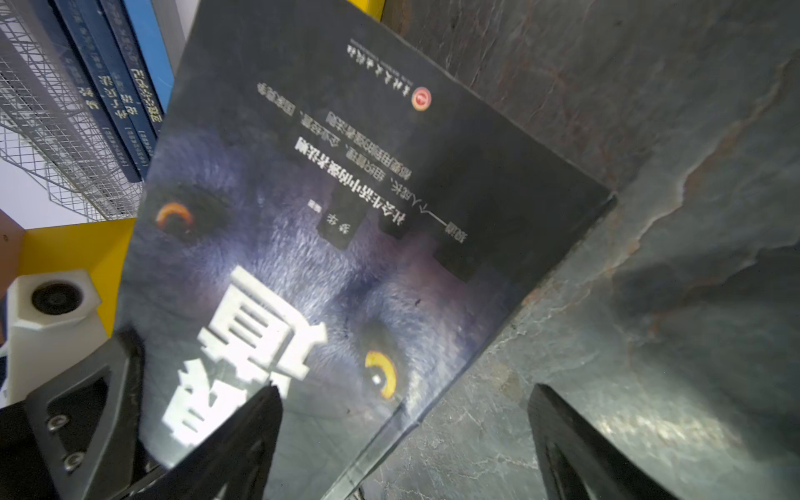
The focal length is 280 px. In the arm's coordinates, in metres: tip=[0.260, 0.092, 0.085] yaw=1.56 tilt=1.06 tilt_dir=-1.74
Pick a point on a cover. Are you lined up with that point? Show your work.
Cover: at (356, 219)
Where the gripper would land if it went straight down: (414, 395)
Error right in the picture: about -0.019 m
Error up in the picture: about 0.055 m
Picture right, in the arm's axes = (cos(yaw), sin(yaw)) = (cos(1.56), sin(1.56)) = (0.011, 1.000)
Picture up, in the arm's axes = (-sin(yaw), cos(yaw)) = (-1.000, 0.011)
Move = error right * picture right + error up * picture up = -0.019 * (0.011, 1.000) + 0.055 * (-1.000, 0.011) = (-0.055, -0.018) m
Target = tip + move = (0.260, 0.092) + (-0.055, -0.018) = (0.205, 0.074) m
Distance to move = sqrt((-0.055)^2 + (-0.018)^2) = 0.058 m
Lined up (within 0.02 m)? 0.058 >= 0.02, so no
